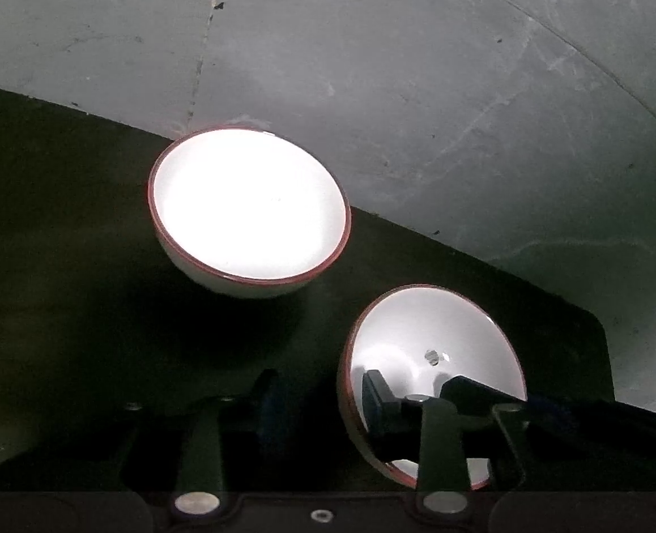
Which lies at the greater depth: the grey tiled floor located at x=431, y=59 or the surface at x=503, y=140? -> surface at x=503, y=140
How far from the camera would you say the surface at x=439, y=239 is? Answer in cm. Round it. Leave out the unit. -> 26
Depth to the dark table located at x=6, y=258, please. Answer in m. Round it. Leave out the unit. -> 0.16
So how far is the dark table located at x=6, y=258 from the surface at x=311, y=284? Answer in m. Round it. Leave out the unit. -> 0.15
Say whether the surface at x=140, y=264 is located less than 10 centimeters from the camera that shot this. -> nope
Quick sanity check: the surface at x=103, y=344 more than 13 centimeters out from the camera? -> yep
